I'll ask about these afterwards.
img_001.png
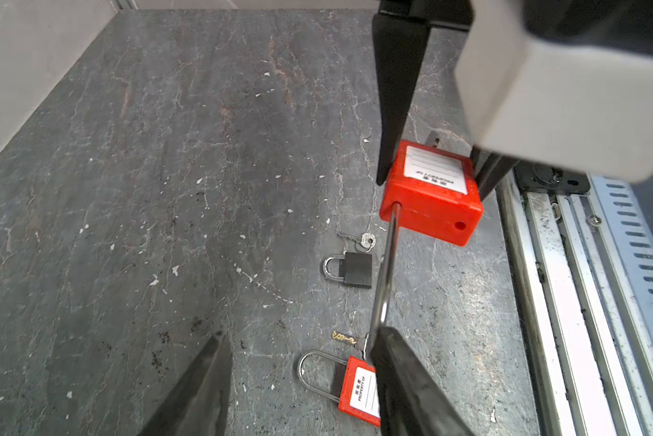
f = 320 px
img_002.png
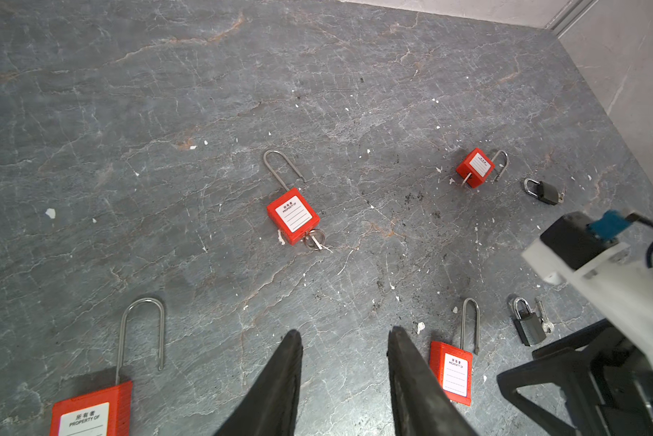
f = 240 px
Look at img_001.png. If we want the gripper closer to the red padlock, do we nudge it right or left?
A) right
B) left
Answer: A
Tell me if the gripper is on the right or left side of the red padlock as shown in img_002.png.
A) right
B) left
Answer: A
